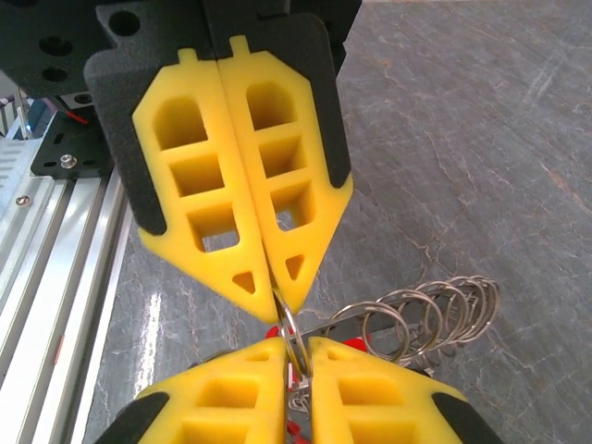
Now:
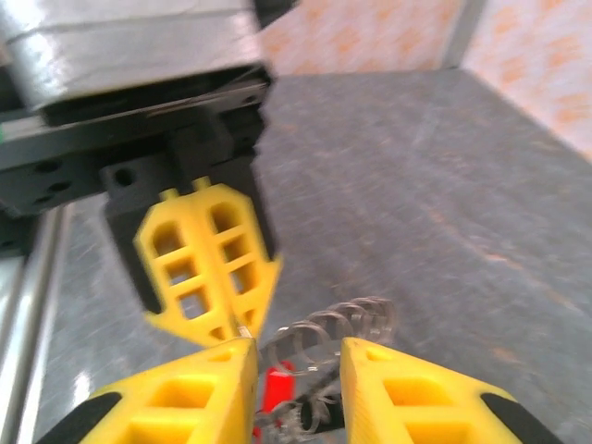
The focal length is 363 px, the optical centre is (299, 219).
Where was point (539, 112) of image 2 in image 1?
out of view
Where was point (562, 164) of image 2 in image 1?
out of view
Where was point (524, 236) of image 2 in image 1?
out of view
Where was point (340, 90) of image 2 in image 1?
[449, 21]
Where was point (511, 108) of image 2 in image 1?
out of view
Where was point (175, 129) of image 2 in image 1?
out of view
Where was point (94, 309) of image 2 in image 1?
hidden
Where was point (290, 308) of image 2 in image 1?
[370, 265]
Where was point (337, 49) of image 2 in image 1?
out of view
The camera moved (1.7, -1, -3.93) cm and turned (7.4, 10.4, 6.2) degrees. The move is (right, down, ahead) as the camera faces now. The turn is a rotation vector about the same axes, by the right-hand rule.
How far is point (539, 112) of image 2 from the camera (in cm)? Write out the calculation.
Match in image 1: out of view, so can't triangulate
Depth by eye: about 62.5 cm
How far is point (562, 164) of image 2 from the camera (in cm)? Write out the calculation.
Match in image 1: out of view, so can't triangulate
Depth by eye: about 52.7 cm
